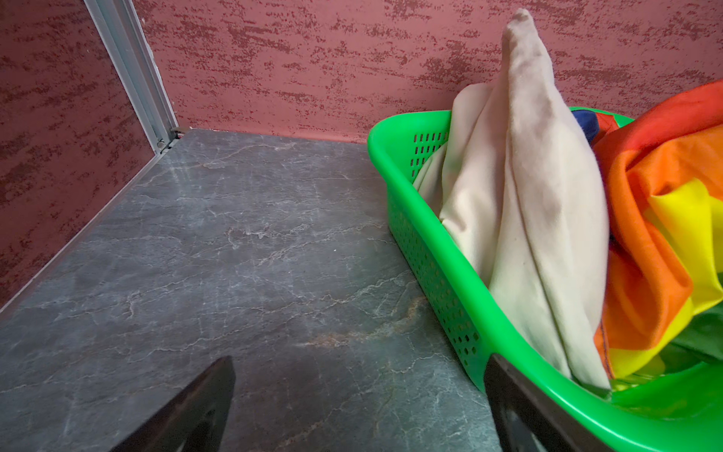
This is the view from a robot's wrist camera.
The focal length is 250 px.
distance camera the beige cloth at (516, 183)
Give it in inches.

around 6.4 inches

